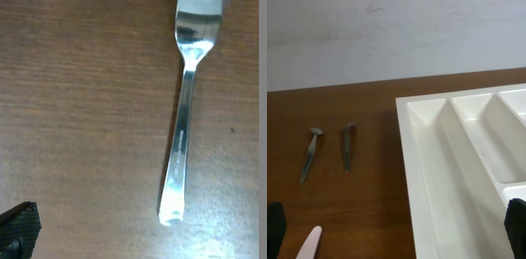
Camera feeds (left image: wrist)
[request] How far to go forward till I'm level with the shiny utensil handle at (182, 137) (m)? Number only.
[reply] 0.077
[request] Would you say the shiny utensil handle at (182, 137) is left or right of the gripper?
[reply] right
